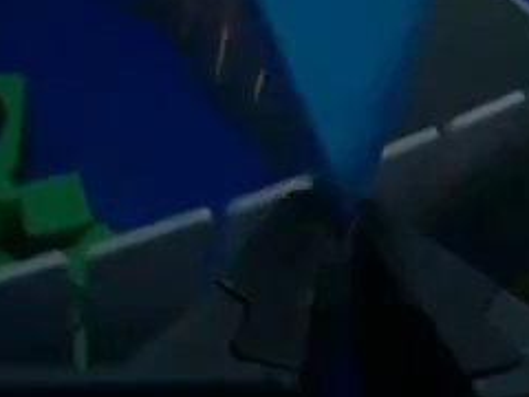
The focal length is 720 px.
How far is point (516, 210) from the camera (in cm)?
26.0
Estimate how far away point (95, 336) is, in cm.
17.3
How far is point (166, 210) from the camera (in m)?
0.37
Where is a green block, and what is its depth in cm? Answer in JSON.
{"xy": [56, 215], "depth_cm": 32.7}
